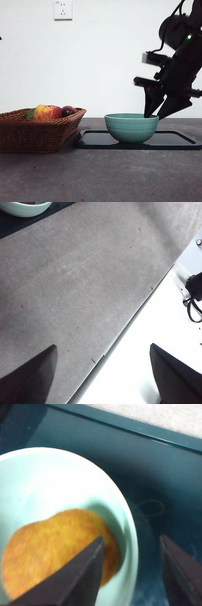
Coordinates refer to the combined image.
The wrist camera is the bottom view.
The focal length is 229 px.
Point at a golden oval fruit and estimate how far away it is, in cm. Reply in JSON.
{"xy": [51, 550], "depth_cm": 12.9}
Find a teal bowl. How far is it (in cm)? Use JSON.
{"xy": [25, 484], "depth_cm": 16.1}
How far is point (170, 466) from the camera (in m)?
0.177
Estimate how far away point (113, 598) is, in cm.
13.4
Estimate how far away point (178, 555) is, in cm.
9.7
